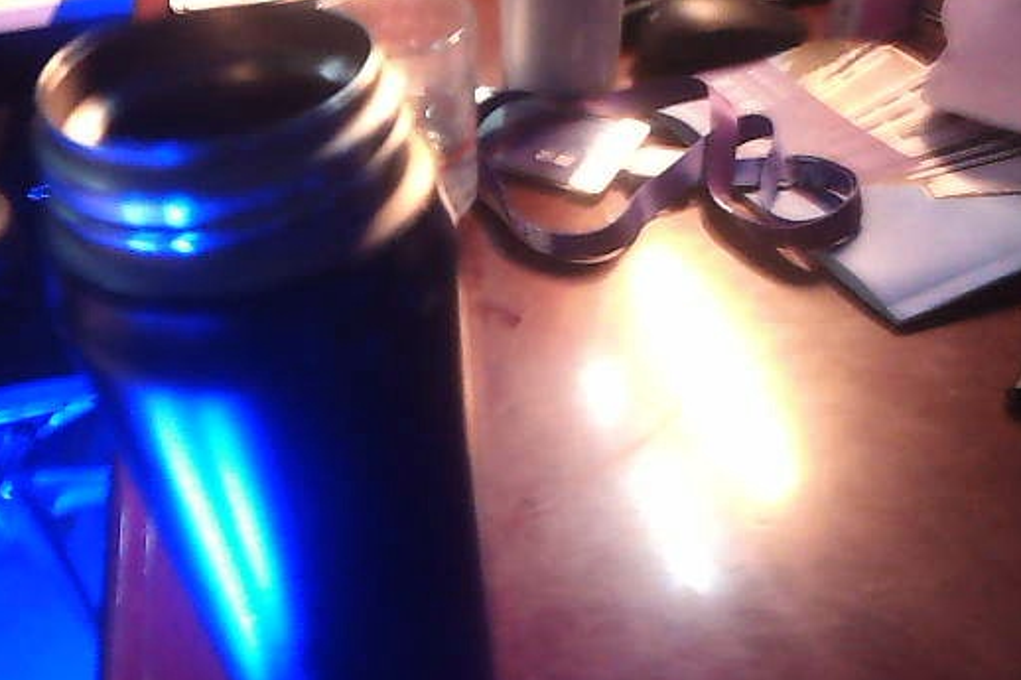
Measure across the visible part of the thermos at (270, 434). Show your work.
True size ~ 5.6 cm
Opposite edges: (122, 453), (462, 410)
Size in the image = sqrt((462 - 122)**2 + (453 - 410)**2) = 343 px
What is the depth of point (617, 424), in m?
0.333
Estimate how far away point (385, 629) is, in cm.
17.4
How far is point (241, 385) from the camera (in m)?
0.124
